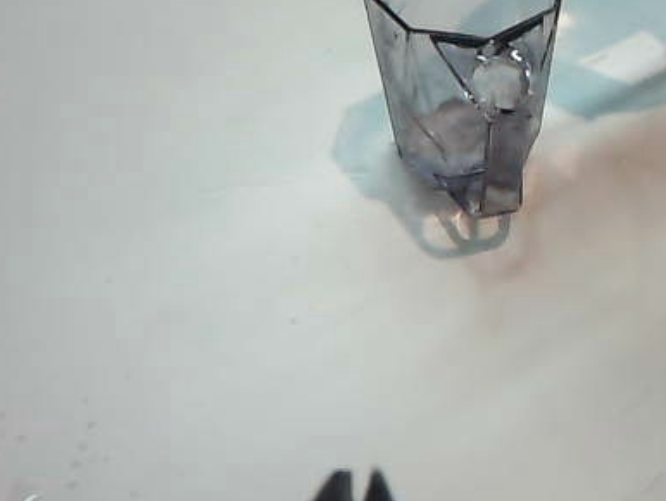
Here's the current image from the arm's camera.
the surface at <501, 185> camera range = 33 centimetres.
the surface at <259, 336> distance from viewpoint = 34 centimetres.
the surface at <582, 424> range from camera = 30 centimetres.
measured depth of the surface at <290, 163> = 39 centimetres.
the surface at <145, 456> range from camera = 31 centimetres.
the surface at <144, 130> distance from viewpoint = 41 centimetres.
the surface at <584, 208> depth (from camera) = 35 centimetres.
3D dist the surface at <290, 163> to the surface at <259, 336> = 10 centimetres.
